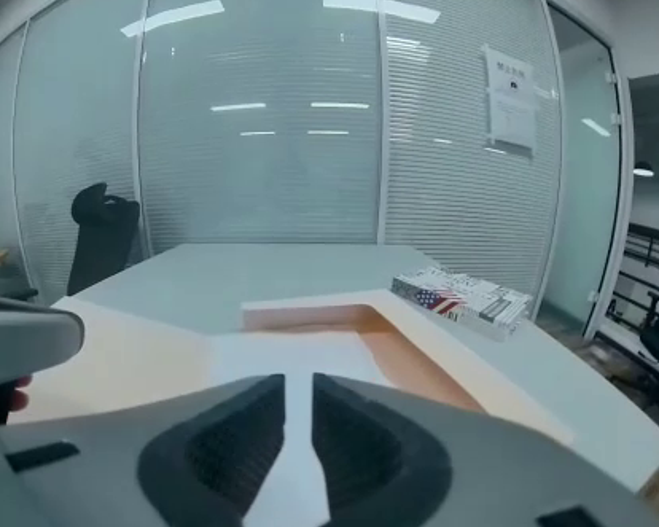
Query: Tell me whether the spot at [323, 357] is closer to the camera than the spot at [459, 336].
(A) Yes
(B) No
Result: A
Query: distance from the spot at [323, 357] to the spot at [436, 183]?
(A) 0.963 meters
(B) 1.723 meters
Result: A
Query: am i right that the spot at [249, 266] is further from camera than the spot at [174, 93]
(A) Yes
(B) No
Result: B
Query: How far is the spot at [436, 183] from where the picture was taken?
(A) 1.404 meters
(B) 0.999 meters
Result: B
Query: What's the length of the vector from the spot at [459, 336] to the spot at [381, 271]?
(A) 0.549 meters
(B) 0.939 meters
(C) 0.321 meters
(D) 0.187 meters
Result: C
